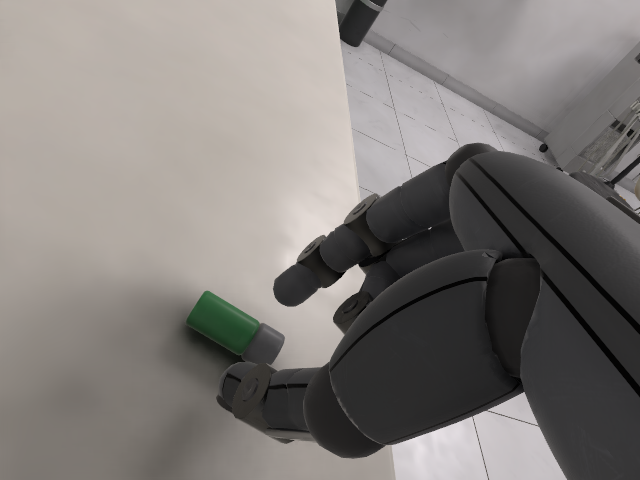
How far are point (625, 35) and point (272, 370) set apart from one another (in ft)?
13.346

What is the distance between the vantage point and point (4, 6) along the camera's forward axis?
24.4 cm

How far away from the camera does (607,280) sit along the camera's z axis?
6.8 cm

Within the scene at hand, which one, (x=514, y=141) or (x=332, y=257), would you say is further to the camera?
(x=514, y=141)

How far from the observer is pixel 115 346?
0.160 metres

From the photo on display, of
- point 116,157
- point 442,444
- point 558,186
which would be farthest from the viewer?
point 442,444

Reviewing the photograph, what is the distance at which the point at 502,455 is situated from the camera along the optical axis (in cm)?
150.1

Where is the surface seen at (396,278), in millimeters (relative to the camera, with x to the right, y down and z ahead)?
(22, 11, 147)

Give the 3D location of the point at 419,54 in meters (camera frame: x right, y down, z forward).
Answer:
(0.656, -1.224, 3.451)

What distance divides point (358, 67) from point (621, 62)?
1.721 m

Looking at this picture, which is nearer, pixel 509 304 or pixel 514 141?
pixel 509 304

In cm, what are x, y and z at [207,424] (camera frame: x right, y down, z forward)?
(-3.4, 5.6, 15.8)

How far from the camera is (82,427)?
14.0cm

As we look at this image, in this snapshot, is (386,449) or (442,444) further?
(442,444)

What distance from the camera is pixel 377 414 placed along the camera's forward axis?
0.088 meters

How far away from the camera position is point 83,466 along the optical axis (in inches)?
5.28

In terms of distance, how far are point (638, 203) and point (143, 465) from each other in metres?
4.796

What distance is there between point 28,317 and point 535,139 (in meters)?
4.170

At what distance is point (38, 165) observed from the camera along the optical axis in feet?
0.629

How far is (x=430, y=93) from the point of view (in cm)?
335.8

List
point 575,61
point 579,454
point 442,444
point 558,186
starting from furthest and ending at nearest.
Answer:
1. point 575,61
2. point 442,444
3. point 558,186
4. point 579,454

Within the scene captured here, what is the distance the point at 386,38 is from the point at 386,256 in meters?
3.500

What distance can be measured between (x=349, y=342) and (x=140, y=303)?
4.13 inches
